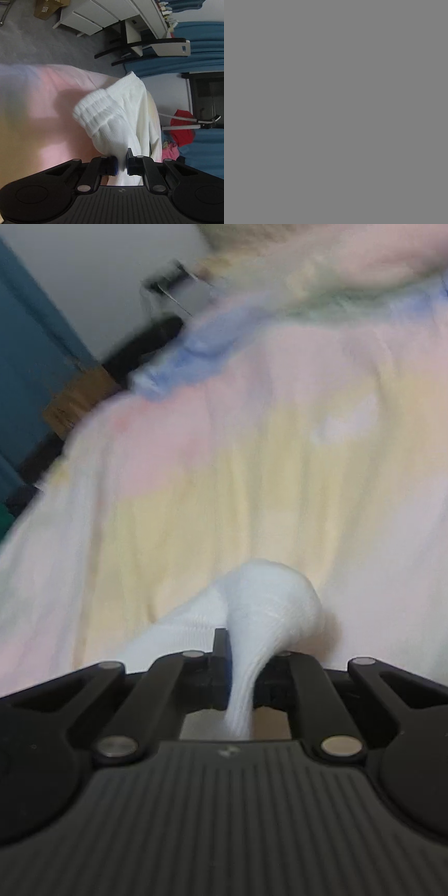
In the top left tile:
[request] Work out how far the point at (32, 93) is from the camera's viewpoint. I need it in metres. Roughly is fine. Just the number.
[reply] 0.18
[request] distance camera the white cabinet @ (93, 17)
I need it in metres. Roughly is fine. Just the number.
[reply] 0.81
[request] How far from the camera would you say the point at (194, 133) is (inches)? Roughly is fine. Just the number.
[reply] 49
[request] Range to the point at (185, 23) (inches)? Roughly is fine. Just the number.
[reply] 50
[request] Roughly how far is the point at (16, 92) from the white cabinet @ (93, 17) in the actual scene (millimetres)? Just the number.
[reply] 967
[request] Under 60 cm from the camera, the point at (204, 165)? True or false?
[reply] false
